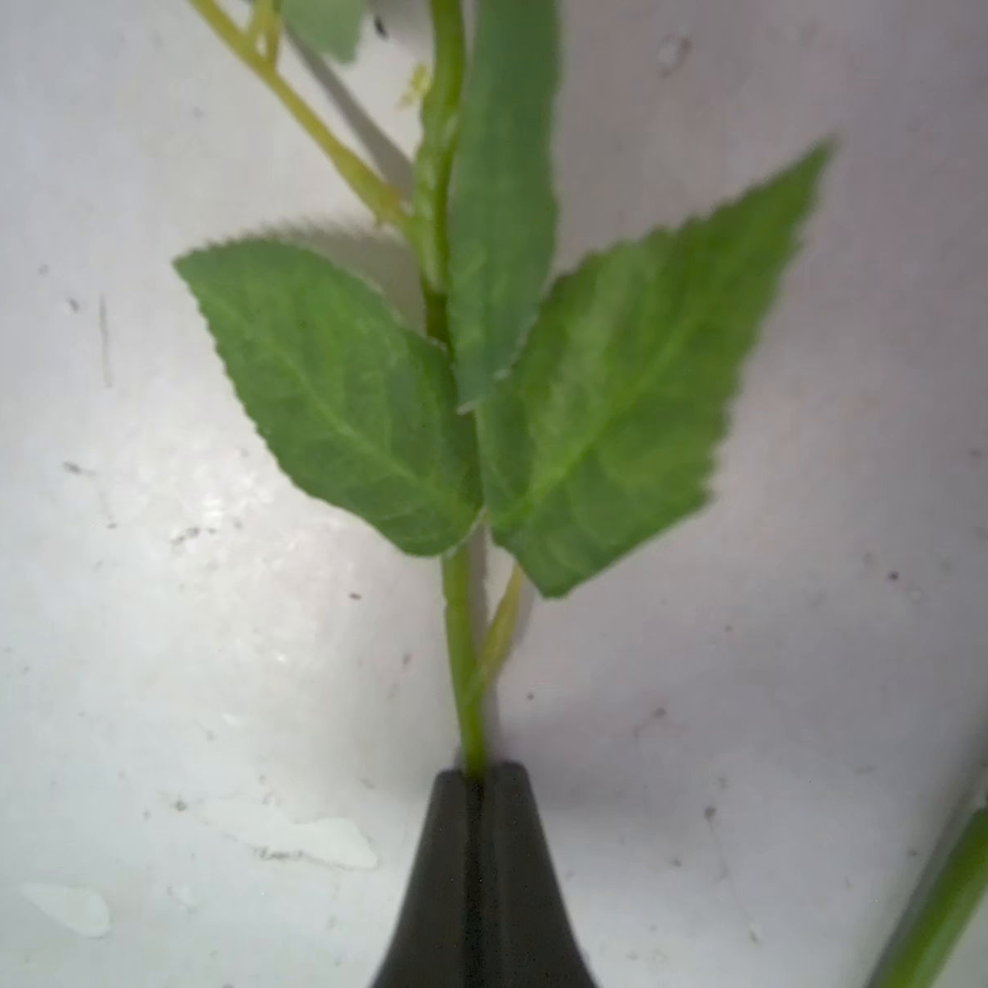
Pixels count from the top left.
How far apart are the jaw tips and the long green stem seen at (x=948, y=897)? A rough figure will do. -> 9cm.
